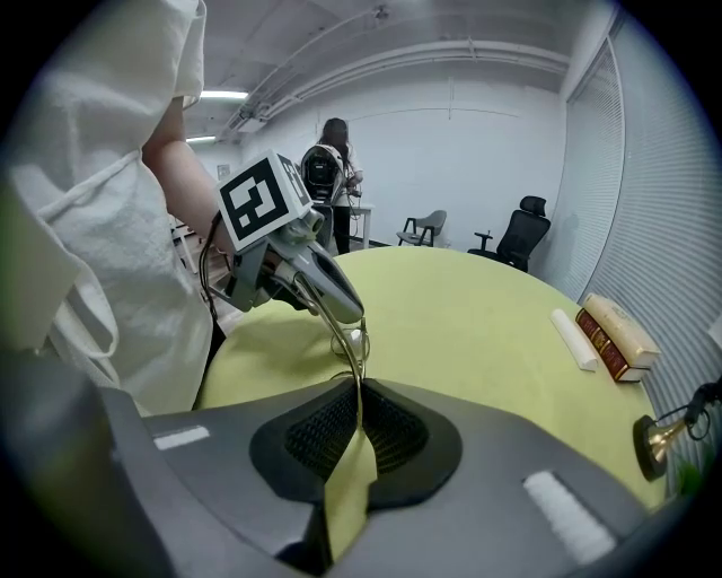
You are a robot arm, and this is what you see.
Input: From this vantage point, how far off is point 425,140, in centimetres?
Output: I'd say 169.4 cm.
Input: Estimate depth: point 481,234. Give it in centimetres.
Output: Depth: 157.9 cm.
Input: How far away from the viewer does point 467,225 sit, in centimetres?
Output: Roughly 185.0 cm from the viewpoint.
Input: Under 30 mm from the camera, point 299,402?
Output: nope
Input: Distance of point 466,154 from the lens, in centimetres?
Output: About 149.0 cm.
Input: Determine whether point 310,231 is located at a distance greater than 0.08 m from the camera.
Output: yep
